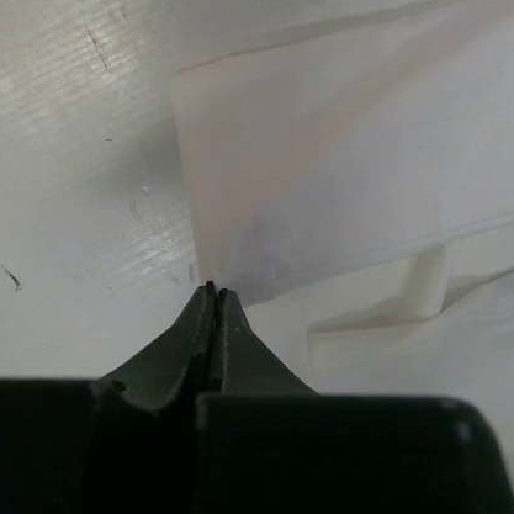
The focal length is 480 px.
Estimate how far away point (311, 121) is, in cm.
19.7
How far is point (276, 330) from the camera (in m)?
0.239
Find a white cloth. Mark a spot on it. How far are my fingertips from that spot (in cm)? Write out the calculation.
Where the fingertips would meet: at (219, 299), depth ≈ 14.9 cm
White cloth: at (351, 149), depth ≈ 20.2 cm
Forward = object depth - fingertip depth = 20.2 - 14.9 = 5.3 cm
Right of the fingertips ≈ 5.3 cm
Down from the fingertips ≈ -5.6 cm
Straight-line distance = sqrt(forward^2 + right^2 + down^2) = sqrt(5.3^2 + 5.3^2 + (-5.6)^2) = 9.4 cm
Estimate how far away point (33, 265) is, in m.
0.213
